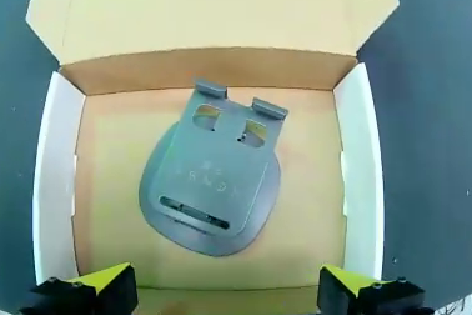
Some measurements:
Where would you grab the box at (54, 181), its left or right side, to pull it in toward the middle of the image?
right

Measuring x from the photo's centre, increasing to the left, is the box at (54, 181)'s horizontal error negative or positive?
positive

